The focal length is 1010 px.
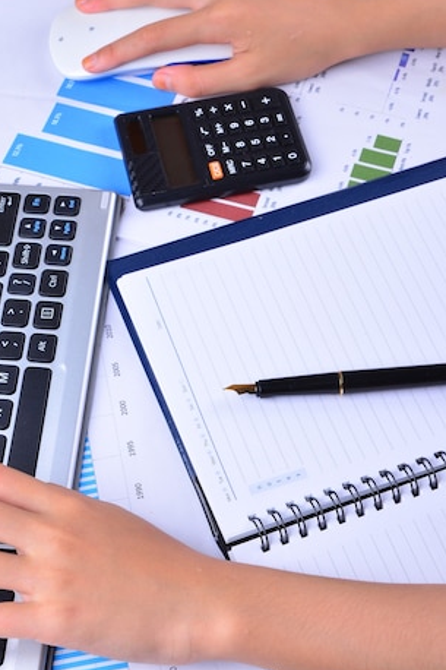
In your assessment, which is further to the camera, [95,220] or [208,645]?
[95,220]

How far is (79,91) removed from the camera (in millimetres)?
802

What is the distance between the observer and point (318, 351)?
68 centimetres

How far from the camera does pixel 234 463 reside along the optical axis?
641 mm

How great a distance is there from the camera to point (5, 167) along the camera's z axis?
765 mm

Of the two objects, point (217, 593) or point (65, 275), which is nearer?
point (217, 593)

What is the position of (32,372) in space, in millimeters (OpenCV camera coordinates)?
(-123, 24, 652)

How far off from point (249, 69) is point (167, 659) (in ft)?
1.49

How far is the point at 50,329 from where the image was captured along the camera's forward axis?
0.67m

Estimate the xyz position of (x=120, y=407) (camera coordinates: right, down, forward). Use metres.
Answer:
(-0.07, 0.05, 0.67)

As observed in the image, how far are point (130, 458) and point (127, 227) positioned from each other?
0.18 meters

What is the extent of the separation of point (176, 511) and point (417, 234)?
267 millimetres

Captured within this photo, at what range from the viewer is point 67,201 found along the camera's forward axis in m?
0.72

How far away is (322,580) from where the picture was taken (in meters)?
0.59

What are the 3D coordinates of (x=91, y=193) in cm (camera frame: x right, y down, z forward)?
(-9, -10, 73)

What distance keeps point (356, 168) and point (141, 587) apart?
0.37 m

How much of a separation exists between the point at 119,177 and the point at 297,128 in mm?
142

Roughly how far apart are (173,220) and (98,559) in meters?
0.28

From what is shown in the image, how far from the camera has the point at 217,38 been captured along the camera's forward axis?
80 cm

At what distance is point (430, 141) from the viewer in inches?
30.8

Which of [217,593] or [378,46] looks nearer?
[217,593]
